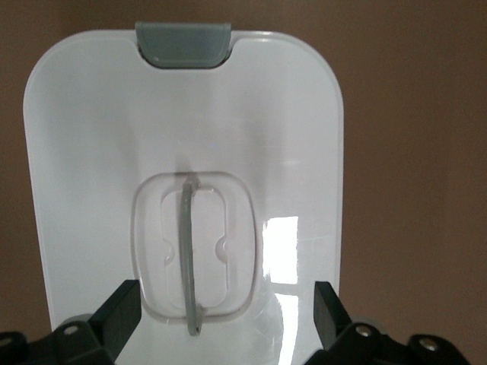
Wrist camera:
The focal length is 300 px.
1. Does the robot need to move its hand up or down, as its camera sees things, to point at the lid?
up
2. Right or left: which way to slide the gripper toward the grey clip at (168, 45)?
left
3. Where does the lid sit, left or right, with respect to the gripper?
left
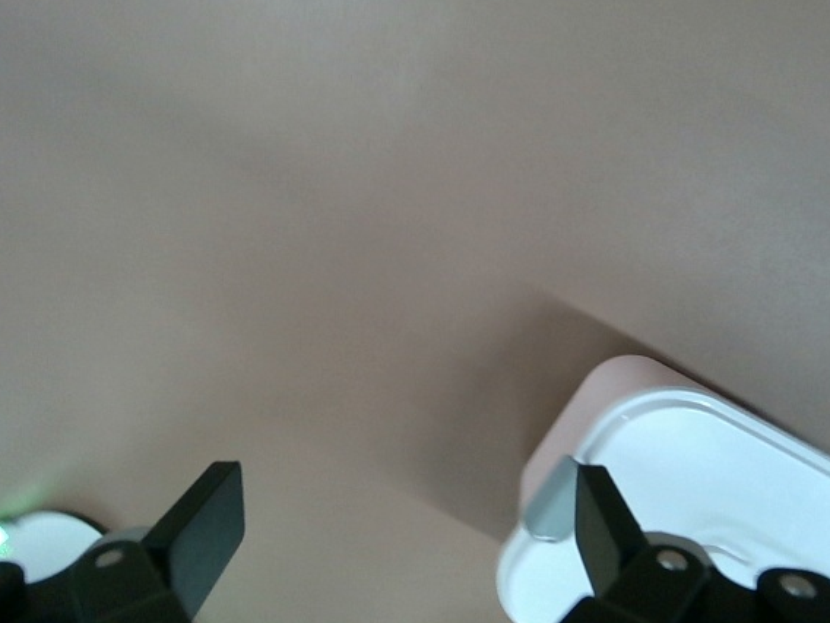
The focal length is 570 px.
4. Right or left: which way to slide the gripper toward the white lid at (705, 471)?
right
